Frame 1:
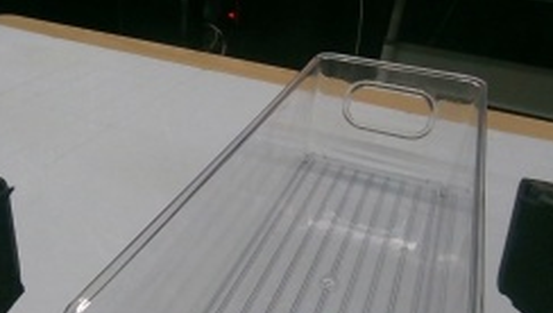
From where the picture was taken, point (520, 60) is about 168 centimetres away.
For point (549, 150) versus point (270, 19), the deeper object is point (270, 19).
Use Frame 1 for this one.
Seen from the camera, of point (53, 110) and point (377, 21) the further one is point (377, 21).
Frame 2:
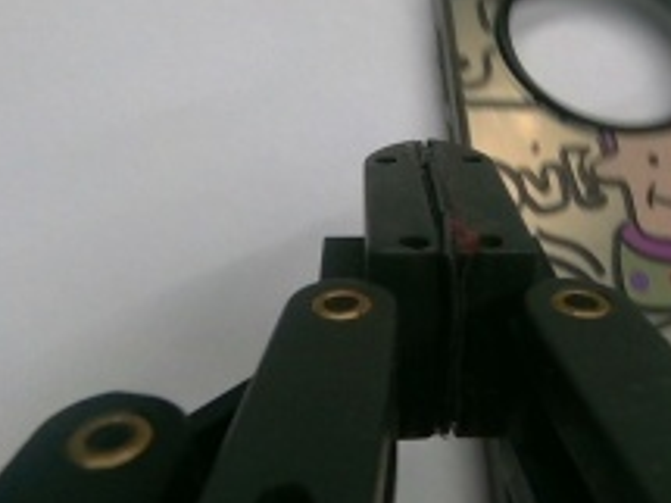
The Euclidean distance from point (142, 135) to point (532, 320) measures 15 centimetres.
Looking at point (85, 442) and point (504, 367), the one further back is point (504, 367).
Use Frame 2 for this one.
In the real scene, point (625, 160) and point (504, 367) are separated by 15 centimetres, point to point.
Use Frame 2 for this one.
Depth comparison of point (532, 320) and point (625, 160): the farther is point (625, 160).
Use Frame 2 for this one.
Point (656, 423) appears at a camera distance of 6 centimetres.
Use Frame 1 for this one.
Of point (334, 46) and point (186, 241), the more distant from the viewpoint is point (334, 46).
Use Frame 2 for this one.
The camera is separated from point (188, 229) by 19 centimetres.
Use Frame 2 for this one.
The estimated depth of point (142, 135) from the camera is 20 centimetres.
